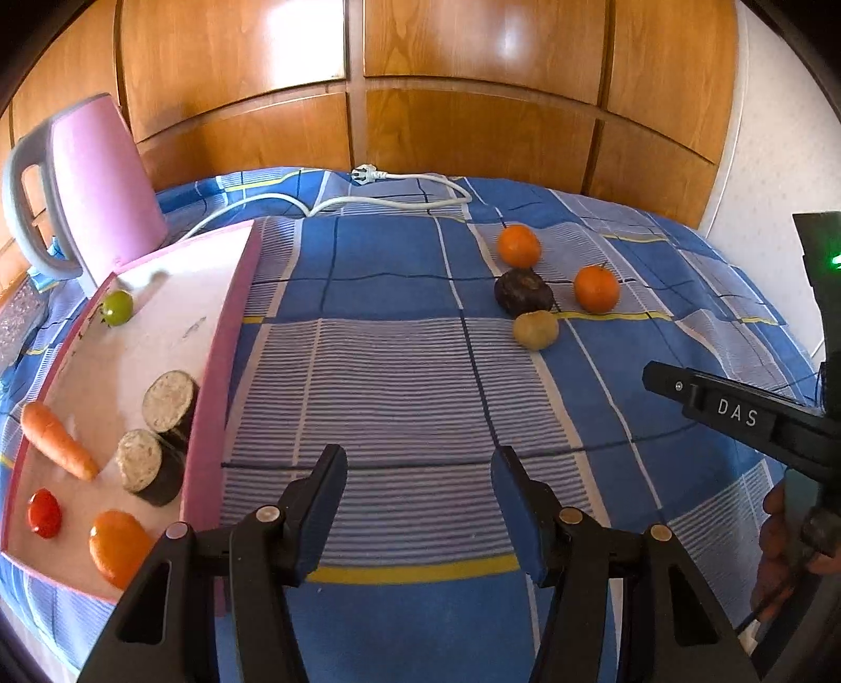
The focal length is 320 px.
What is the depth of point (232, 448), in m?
0.132
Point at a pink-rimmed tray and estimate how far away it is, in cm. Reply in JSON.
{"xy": [188, 290], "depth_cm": 21.9}
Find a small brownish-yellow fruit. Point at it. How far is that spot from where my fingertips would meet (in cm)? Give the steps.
Where the fingertips would meet: at (416, 449), depth: about 13.1 cm
Small brownish-yellow fruit: at (535, 330), depth: about 17.9 cm
Forward = object depth - fingertip depth = 17.9 - 13.1 = 4.8 cm
Right of the fingertips: about 6.9 cm
Down from the fingertips: about -5.5 cm
Total distance = sqrt(forward^2 + right^2 + down^2) = sqrt(4.8^2 + 6.9^2 + (-5.5)^2) = 10.0 cm
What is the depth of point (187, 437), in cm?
11.7
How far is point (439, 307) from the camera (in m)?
0.212
